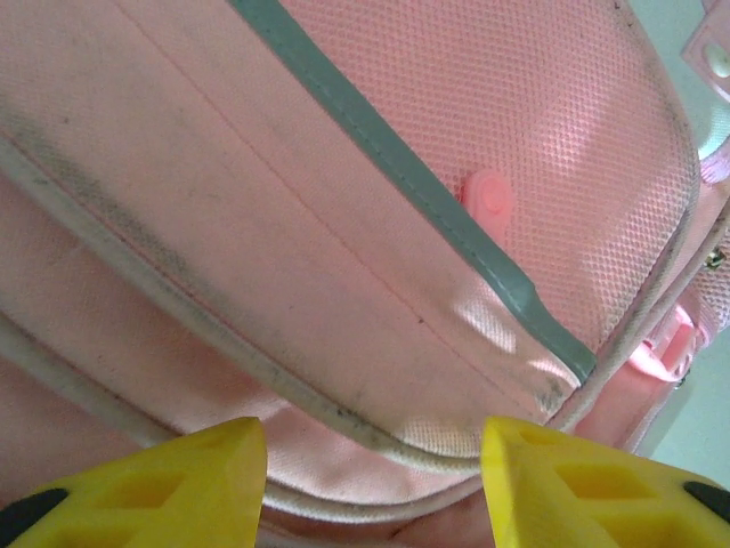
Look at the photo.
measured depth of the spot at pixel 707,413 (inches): 12
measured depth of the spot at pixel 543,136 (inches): 5
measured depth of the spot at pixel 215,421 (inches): 4
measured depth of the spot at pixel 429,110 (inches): 4
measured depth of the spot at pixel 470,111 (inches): 4
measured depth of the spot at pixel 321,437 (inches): 4
